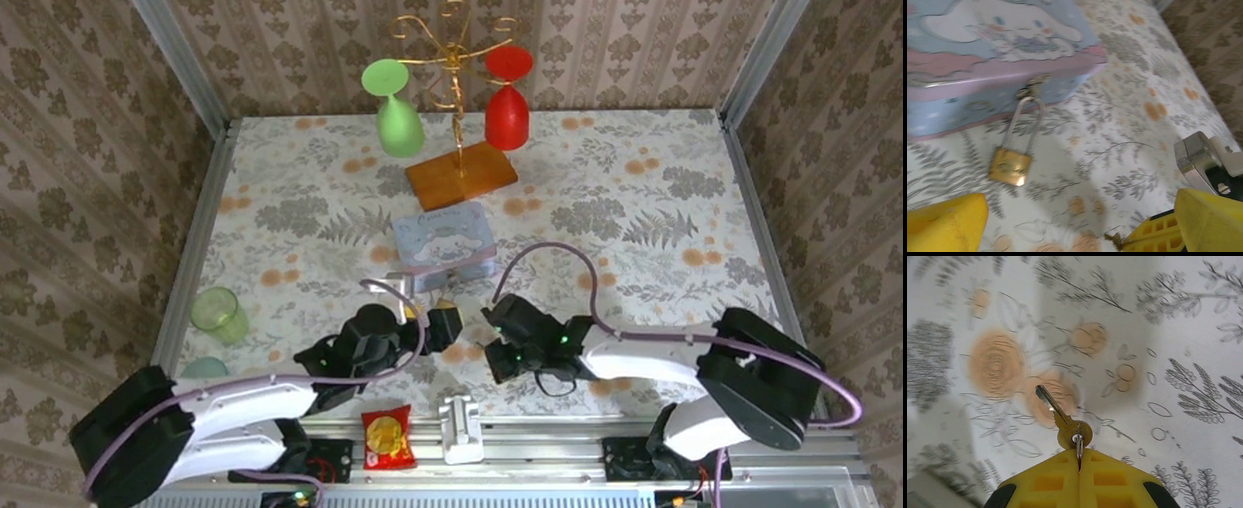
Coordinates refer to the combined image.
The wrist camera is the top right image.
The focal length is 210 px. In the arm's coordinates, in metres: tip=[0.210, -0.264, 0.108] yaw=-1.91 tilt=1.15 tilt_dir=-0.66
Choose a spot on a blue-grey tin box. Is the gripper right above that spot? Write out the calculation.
Blue-grey tin box: pixel (985, 58)
Where the gripper would land: (1012, 227)
Error right in the picture ≈ -0.057 m
Error up in the picture ≈ 0.080 m
Picture right, in the arm's axes = (cos(yaw), sin(yaw)) = (cos(-1.91), sin(-1.91)) = (-0.333, -0.943)
Picture up, in the arm's axes = (-sin(yaw), cos(yaw)) = (0.943, -0.333)
Move = error right · picture right + error up · picture up = -0.057 · (-0.333, -0.943) + 0.080 · (0.943, -0.333) = (0.094, 0.027) m
Goal = tip + move = (0.210, -0.264) + (0.094, 0.027) = (0.304, -0.237) m
Length of the move = √(0.094² + 0.027²) = 0.098 m
Lined up (within 0.02 m)? 0.098 ≥ 0.02, so no
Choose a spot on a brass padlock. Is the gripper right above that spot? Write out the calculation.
Brass padlock: pixel (1010, 166)
Where the gripper would land: (1012, 227)
Error right in the picture ≈ -0.015 m
Error up in the picture ≈ 0.039 m
Picture right, in the arm's axes = (cos(yaw), sin(yaw)) = (cos(-1.91), sin(-1.91)) = (-0.333, -0.943)
Picture up, in the arm's axes = (-sin(yaw), cos(yaw)) = (0.943, -0.333)
Move = error right · picture right + error up · picture up = -0.015 · (-0.333, -0.943) + 0.039 · (0.943, -0.333) = (0.042, 0.001) m
Goal = tip + move = (0.210, -0.264) + (0.042, 0.001) = (0.252, -0.263) m
Length of the move = √(0.042² + 0.001²) = 0.042 m
Lined up (within 0.02 m)? 0.042 ≥ 0.02, so no
